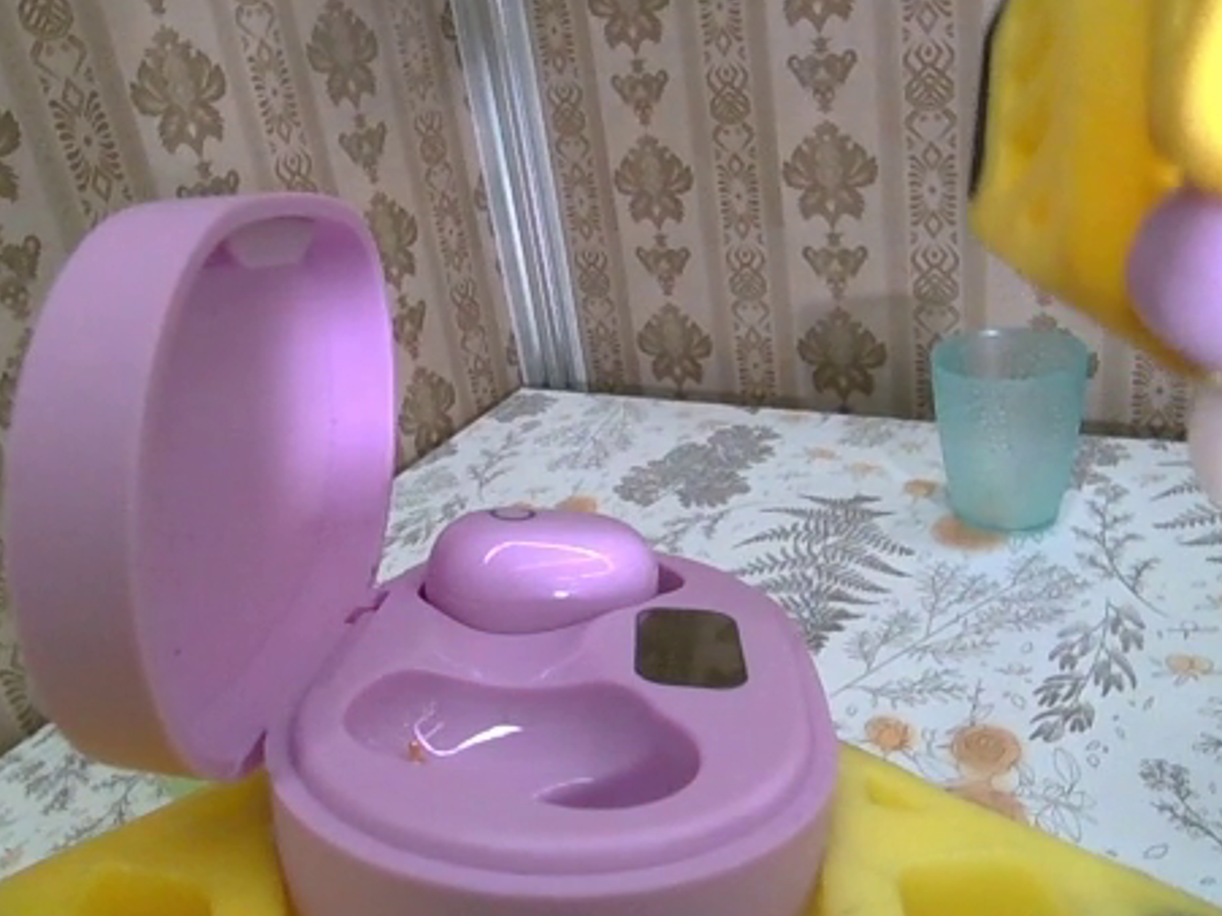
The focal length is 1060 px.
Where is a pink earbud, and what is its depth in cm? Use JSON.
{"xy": [518, 567], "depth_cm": 9.0}
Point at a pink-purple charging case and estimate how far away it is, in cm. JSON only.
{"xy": [548, 749], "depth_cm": 7.4}
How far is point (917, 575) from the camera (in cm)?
55.4
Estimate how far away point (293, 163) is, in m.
0.702
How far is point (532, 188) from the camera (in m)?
0.866
